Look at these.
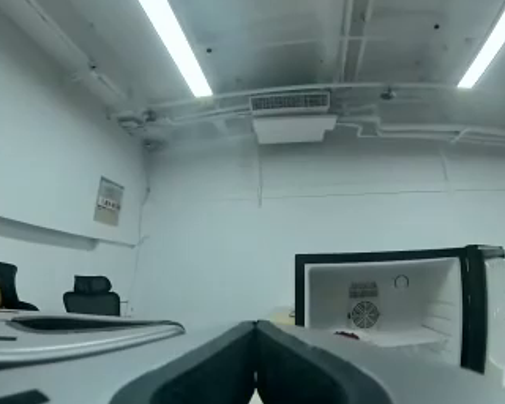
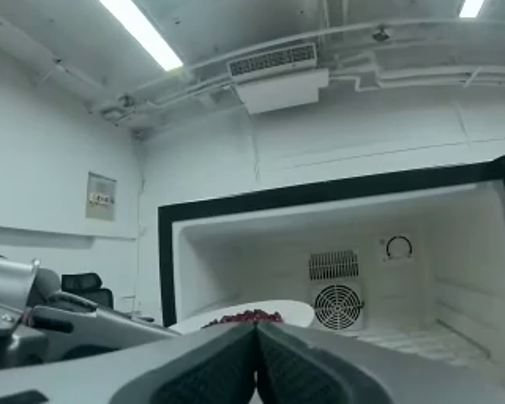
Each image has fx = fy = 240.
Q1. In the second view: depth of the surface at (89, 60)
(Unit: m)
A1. Approx. 2.0 m.

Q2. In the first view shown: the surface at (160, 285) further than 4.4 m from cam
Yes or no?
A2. No.

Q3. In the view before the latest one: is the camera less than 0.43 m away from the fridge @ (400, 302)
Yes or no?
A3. No.

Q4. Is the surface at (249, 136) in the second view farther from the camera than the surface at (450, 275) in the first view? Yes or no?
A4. Yes.

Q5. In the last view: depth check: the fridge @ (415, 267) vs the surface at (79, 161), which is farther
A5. The surface at (79, 161).

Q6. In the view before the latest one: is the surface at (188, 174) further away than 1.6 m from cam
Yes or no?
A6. Yes.

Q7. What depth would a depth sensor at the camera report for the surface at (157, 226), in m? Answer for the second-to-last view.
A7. Approx. 3.2 m.

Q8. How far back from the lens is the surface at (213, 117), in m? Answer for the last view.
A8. Approx. 3.1 m.

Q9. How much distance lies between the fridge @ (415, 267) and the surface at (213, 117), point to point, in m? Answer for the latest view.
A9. Approx. 3.1 m.

